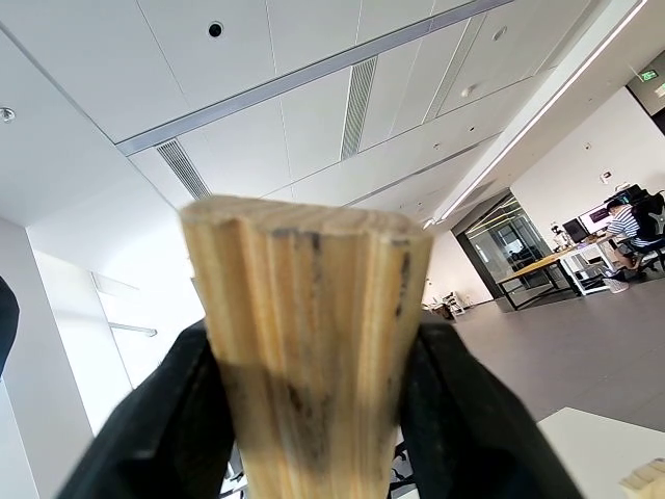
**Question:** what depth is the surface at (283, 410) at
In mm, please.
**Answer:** 71 millimetres

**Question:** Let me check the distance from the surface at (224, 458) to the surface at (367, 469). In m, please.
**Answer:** 0.035 metres

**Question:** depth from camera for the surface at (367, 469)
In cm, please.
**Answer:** 7.9 centimetres

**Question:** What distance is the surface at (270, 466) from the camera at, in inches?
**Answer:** 3.1 inches

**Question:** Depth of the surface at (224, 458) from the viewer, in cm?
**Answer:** 7.5 centimetres

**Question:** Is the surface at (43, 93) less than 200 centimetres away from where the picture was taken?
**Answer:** Yes

